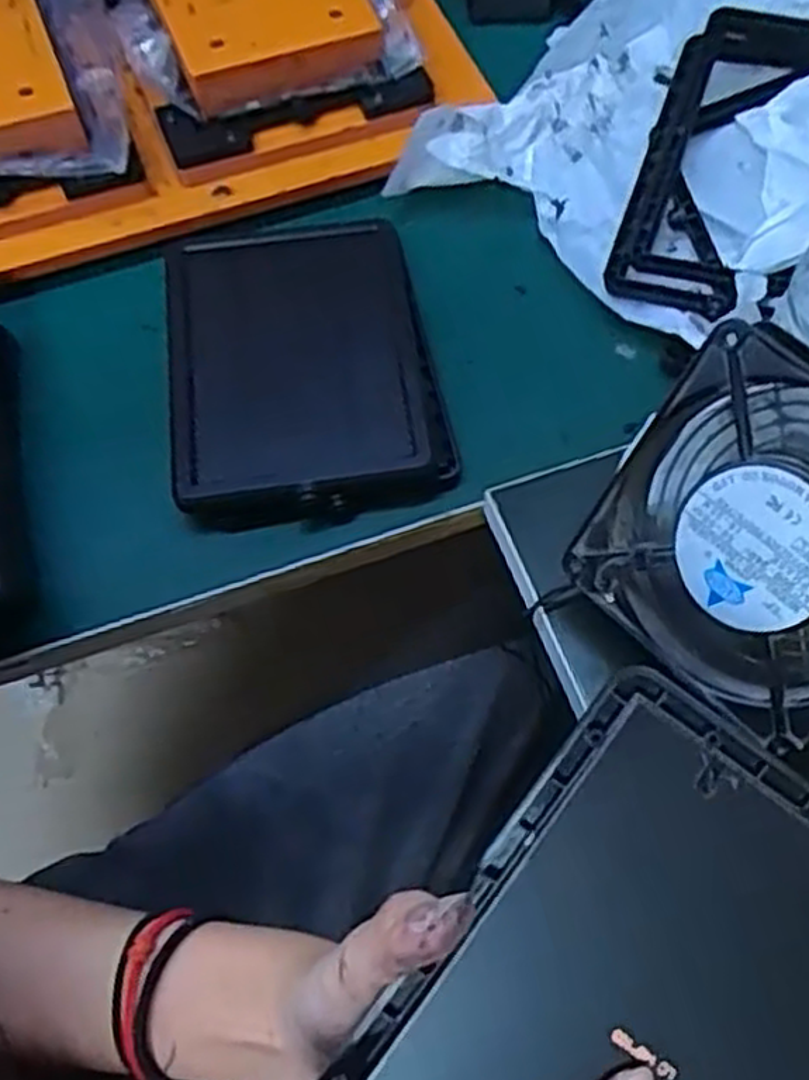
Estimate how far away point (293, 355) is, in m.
0.46
